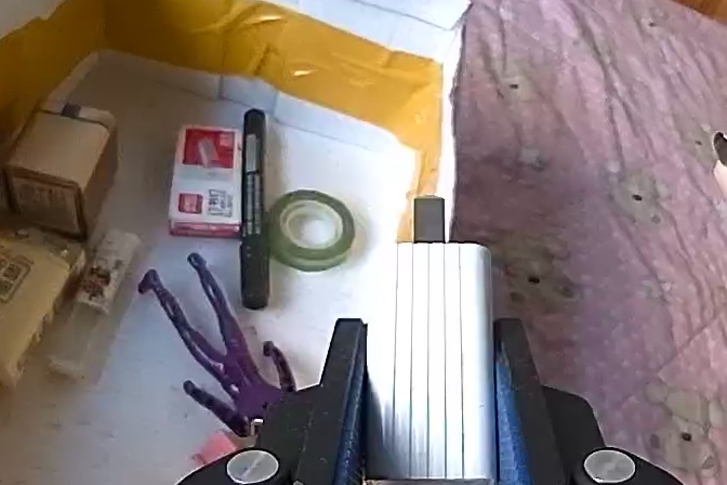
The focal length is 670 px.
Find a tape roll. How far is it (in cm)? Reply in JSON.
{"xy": [308, 222], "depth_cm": 35.5}
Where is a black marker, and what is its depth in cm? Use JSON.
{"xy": [254, 247], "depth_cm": 32.5}
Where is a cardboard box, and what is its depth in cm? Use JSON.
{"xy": [62, 164], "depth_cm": 28.0}
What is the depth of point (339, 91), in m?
0.389
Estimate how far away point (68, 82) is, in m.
0.363
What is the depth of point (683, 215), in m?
0.467
